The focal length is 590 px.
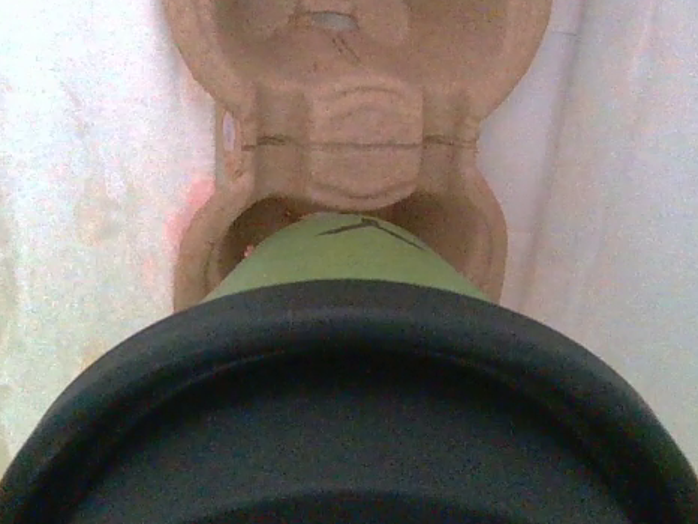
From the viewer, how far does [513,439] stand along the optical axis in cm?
6.0

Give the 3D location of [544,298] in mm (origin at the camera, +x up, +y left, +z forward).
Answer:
(-14, -76, 230)

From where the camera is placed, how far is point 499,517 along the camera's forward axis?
51 mm

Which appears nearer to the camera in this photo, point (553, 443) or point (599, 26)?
point (553, 443)

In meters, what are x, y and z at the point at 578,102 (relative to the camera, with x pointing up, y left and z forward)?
(0.054, -0.078, 0.201)

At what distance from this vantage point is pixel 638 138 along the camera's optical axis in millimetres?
204

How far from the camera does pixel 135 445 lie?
0.063m

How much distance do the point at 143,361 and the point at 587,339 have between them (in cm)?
21.1

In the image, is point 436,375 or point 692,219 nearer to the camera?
point 436,375

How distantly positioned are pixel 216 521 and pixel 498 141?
0.183 metres

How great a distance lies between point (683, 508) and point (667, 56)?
0.171m

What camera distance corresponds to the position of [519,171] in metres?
0.212

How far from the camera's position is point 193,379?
0.210ft

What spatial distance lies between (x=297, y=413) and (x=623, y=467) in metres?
0.039

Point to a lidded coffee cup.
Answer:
(336, 256)

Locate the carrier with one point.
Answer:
[336, 136]

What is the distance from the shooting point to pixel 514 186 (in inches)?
8.43

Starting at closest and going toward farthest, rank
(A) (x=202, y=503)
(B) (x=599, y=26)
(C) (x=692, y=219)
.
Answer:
(A) (x=202, y=503) → (B) (x=599, y=26) → (C) (x=692, y=219)

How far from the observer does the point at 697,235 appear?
21.5cm
